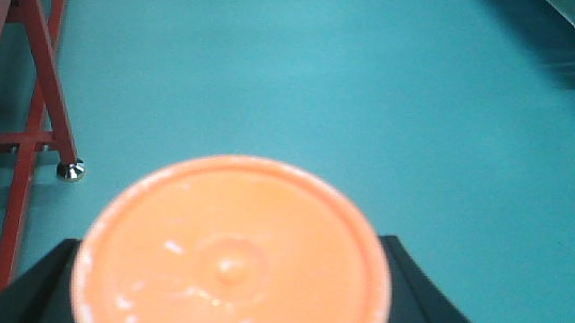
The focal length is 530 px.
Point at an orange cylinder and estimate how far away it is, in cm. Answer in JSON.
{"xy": [232, 278], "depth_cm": 9.3}
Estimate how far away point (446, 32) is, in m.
2.01
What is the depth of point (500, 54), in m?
1.94
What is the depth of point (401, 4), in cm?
213.0
